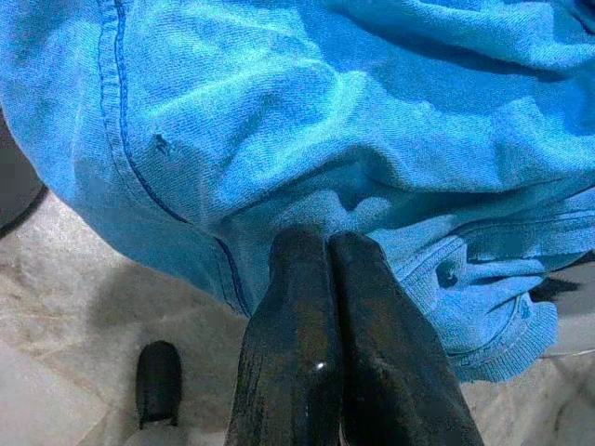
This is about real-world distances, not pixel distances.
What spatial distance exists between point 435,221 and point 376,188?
25 mm

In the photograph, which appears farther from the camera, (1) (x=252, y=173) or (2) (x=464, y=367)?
(2) (x=464, y=367)

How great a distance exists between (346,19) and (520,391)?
40.10 inches

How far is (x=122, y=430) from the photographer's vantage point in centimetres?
58.6

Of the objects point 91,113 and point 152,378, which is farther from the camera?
point 152,378

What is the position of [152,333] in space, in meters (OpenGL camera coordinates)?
(-0.239, -0.178, -0.610)

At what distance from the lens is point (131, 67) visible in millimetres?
94

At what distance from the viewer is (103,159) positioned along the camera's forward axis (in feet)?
0.310

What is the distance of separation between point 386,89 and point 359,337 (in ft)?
0.241

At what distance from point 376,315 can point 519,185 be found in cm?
7.7

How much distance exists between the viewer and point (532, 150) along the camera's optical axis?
10.6 centimetres

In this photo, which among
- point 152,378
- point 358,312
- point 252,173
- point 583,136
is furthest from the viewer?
point 152,378

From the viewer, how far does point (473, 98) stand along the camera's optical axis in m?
0.108

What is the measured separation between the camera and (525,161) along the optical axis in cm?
10.6

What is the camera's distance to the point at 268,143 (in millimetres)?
94

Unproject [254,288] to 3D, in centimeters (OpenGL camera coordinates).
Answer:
(-1.4, -2.1, -11.9)

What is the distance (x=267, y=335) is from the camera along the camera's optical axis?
0.062 metres

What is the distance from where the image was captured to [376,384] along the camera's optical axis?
5.6 centimetres

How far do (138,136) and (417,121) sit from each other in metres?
0.073

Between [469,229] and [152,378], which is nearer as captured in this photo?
[469,229]

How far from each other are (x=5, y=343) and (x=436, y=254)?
2.187ft

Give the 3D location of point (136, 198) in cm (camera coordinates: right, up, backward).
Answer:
(-4.2, 0.7, -9.7)

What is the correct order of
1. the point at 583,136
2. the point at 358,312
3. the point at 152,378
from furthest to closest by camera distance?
1. the point at 152,378
2. the point at 583,136
3. the point at 358,312
